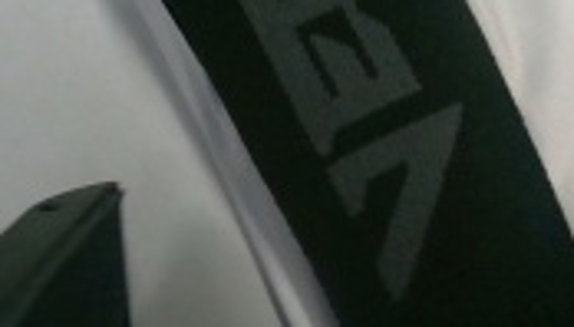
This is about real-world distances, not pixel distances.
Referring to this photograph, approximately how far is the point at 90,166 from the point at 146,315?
2.5cm

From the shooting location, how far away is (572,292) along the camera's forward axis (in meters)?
0.086

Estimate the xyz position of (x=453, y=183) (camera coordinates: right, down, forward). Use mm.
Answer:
(20, 2, 86)

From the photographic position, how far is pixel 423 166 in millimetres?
86

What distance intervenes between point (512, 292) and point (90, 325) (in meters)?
0.049

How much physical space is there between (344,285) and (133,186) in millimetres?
42

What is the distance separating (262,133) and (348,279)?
0.021m

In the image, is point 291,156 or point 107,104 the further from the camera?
point 107,104

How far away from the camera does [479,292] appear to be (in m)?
0.083

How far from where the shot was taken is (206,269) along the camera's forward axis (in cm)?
10.7

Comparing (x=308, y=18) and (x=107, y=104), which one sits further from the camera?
(x=107, y=104)

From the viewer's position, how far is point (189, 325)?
10.5 centimetres

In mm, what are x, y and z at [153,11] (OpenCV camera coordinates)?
(-22, -25, 121)

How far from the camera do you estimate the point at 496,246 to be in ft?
0.277

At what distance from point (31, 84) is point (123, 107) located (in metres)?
0.016

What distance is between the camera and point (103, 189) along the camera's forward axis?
9.1 cm

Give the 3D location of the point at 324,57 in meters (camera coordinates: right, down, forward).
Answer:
(0.005, -0.013, 0.090)

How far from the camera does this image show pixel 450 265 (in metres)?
0.083

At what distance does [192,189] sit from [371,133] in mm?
35

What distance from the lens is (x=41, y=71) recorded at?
0.118 meters

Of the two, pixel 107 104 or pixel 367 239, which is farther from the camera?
pixel 107 104
